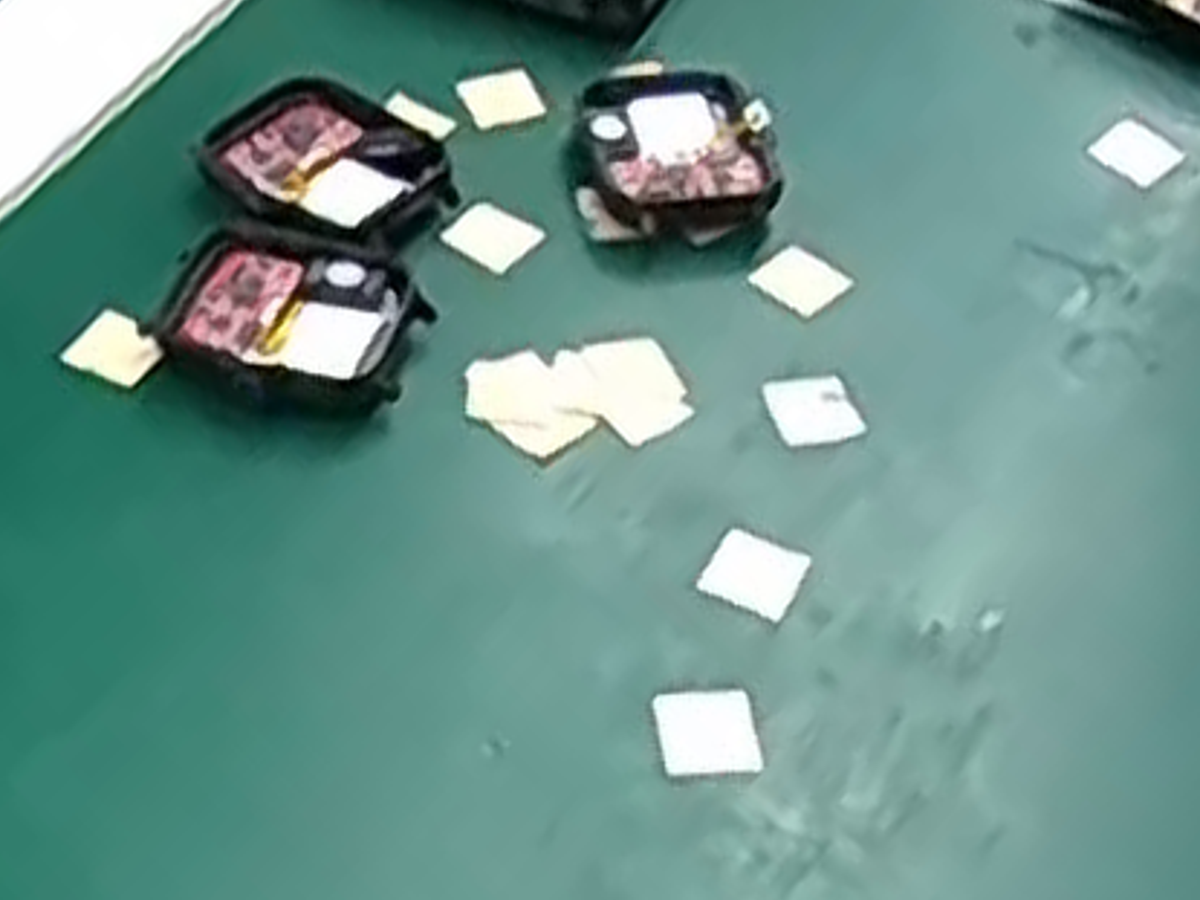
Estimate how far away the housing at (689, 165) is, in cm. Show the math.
Edge pixels: (566, 154), (779, 154)
True span: about 4.4 cm
Span in the image = 779 - 566 = 213 px
Focal length: about 2050 px
Depth = focal length * true span / span in the image = 2050 * 4.4 / 213 = 42.3 cm
